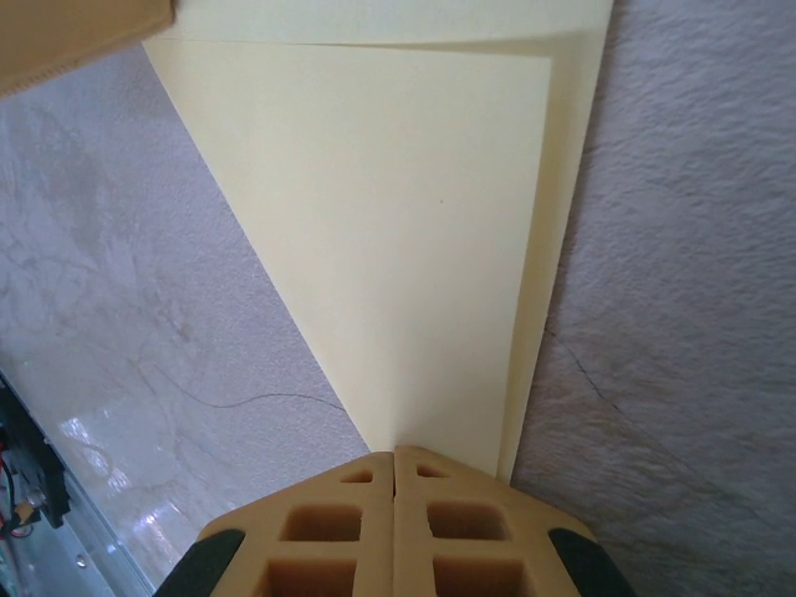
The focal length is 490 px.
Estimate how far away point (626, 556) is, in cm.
6.9
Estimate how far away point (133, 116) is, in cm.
11.7
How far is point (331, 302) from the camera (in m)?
0.091
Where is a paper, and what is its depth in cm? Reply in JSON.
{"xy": [374, 171], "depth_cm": 7.5}
